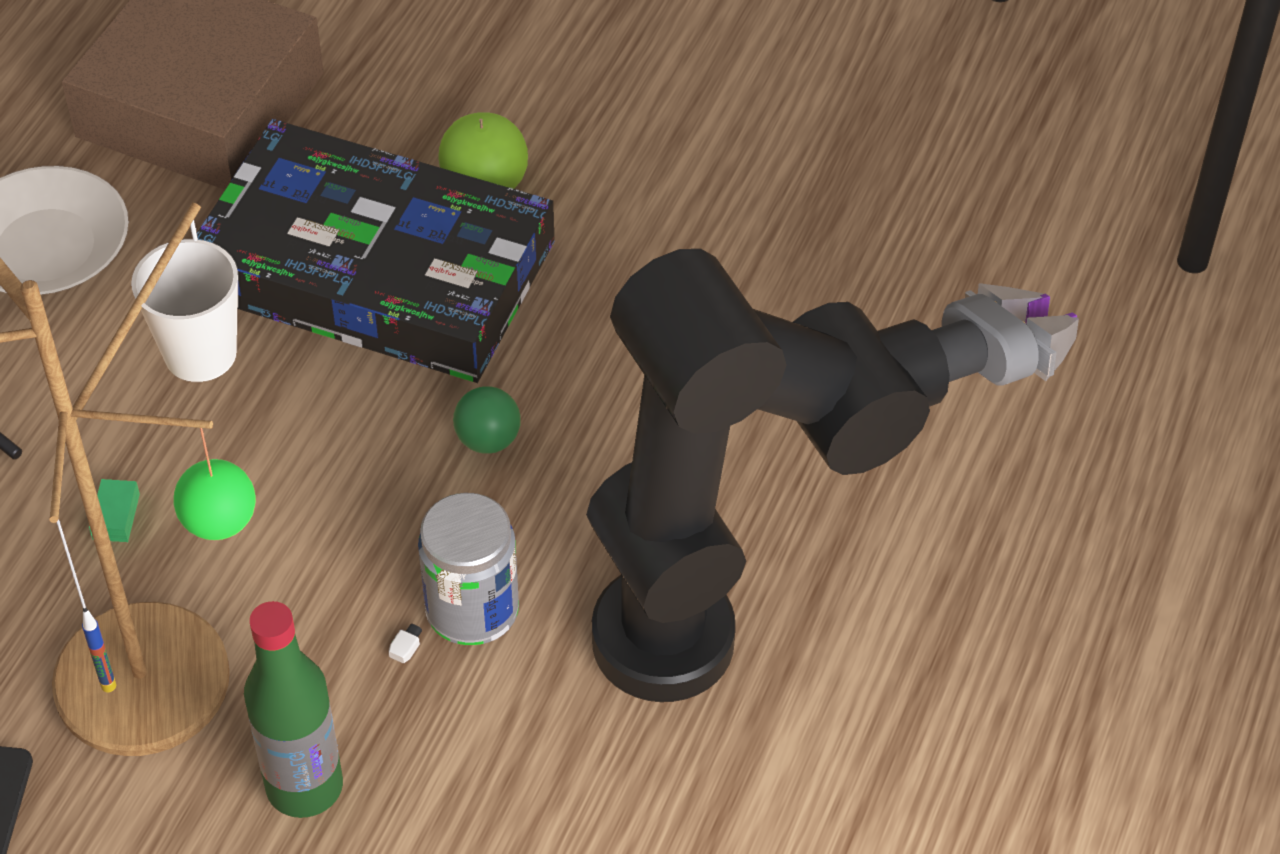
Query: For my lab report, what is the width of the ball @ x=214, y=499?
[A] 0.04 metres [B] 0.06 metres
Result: [B] 0.06 metres
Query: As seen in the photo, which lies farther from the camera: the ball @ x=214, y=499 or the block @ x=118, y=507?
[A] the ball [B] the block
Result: [B] the block
